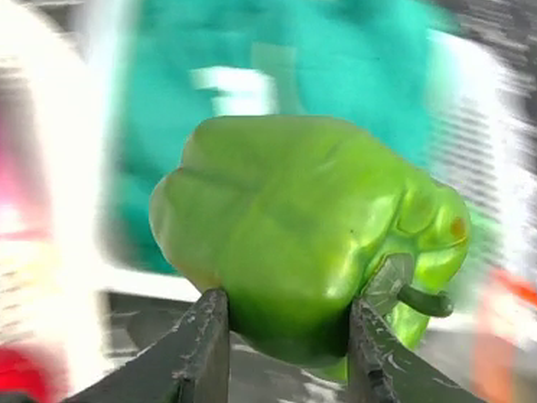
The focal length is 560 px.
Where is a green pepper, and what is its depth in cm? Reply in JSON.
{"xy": [293, 214], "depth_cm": 13.8}
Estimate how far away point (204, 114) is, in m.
0.367
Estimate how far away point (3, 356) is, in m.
0.335
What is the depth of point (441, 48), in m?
0.442
